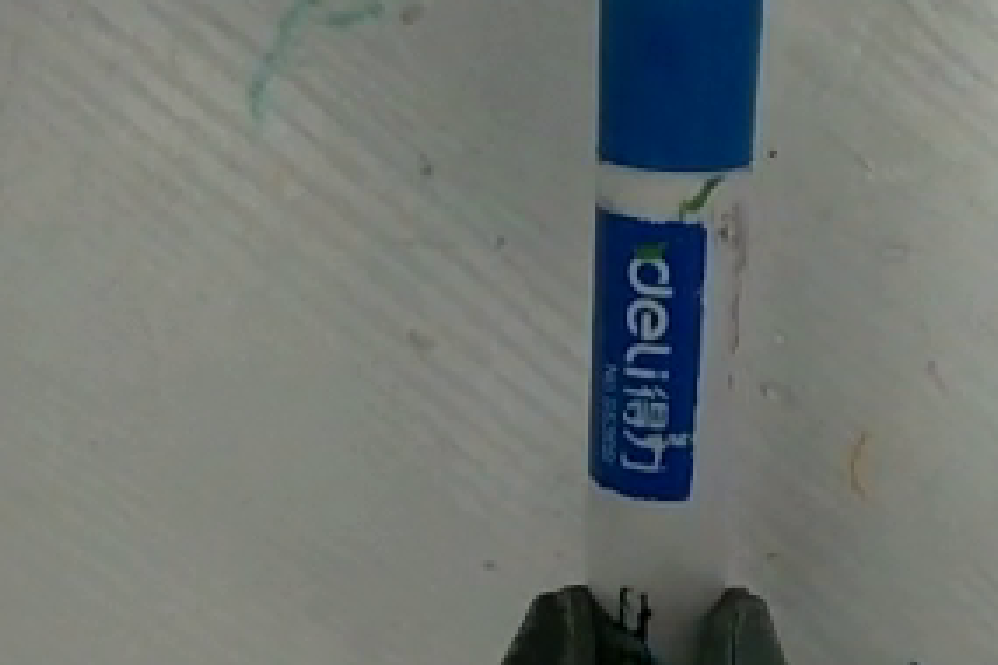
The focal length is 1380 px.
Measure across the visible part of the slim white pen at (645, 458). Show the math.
Physical size ≈ 1.3 cm
Opposite edges: (588, 457), (725, 460)
Apparent size = √((725 - 588)² + (460 - 457)²) = 137 px
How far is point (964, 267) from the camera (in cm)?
18.5
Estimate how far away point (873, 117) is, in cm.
18.2
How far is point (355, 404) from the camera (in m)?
0.20
